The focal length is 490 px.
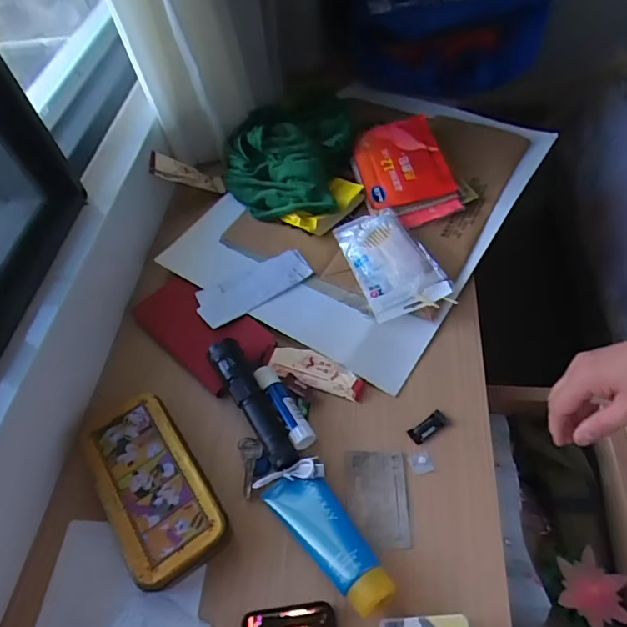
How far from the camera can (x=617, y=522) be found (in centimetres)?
50.0

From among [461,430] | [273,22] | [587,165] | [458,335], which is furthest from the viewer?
[587,165]

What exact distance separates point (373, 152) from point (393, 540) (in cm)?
49.4

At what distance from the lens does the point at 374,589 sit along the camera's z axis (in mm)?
397

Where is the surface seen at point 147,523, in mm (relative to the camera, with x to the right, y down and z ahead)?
(-154, 194, 450)

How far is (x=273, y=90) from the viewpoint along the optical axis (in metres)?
0.846

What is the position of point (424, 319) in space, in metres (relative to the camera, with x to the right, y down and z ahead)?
(0.130, 0.007, 0.569)

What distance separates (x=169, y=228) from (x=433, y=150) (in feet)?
1.342

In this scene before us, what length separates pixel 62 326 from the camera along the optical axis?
0.588 meters

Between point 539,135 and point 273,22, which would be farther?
point 273,22

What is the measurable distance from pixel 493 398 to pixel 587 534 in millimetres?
164

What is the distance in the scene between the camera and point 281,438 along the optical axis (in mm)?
490

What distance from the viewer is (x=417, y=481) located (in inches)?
18.65

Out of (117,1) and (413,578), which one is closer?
(413,578)

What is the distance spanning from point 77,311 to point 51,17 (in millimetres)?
1121

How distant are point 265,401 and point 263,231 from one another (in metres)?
0.263

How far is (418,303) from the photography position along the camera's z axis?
1.881 feet

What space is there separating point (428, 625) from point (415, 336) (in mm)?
284

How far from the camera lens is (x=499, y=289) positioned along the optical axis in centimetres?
98.7

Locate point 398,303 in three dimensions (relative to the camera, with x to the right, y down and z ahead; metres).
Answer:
(0.101, -0.011, 0.578)

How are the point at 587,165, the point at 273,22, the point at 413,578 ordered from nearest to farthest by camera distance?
1. the point at 413,578
2. the point at 273,22
3. the point at 587,165

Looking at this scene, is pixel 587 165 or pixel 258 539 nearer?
pixel 258 539

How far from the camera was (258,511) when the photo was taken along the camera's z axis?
470 millimetres
